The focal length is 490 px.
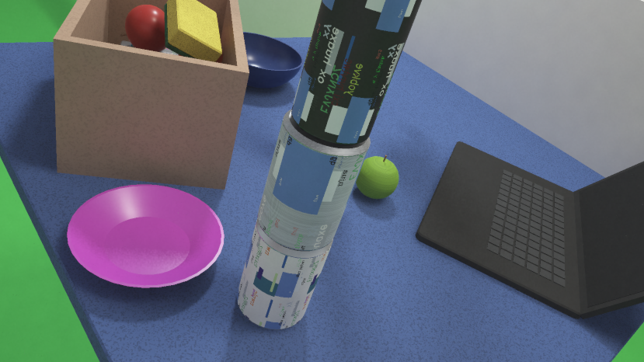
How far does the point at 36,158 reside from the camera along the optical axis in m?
0.597

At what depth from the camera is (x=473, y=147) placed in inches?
36.99

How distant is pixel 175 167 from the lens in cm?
61.4

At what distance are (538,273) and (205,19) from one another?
56.7 centimetres

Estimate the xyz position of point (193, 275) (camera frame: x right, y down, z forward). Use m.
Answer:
(-0.127, 0.094, 0.490)

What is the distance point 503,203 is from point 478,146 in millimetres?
209

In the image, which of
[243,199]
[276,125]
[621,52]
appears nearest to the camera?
[243,199]

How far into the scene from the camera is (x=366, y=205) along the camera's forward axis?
71.0 cm

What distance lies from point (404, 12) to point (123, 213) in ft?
1.282

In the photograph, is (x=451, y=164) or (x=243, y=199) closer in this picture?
(x=243, y=199)

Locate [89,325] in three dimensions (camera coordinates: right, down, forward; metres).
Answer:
(-0.212, 0.132, 0.449)

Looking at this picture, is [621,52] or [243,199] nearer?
[243,199]

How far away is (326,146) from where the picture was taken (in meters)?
0.372

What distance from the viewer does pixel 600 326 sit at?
63.8cm

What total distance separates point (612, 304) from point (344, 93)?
478 mm

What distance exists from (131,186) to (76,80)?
12.9cm

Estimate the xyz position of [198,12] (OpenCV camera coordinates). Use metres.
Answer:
(-0.165, -0.225, 0.656)

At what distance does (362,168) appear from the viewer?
70.4cm

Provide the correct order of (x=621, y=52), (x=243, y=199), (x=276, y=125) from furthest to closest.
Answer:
(x=621, y=52)
(x=276, y=125)
(x=243, y=199)

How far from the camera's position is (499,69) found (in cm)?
114.6

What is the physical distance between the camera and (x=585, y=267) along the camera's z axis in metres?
0.699

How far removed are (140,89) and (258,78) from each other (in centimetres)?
33.9
